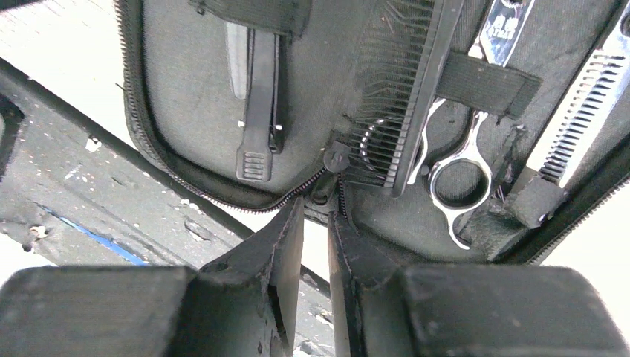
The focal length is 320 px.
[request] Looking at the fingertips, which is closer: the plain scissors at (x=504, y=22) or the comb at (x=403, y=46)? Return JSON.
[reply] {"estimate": "comb"}
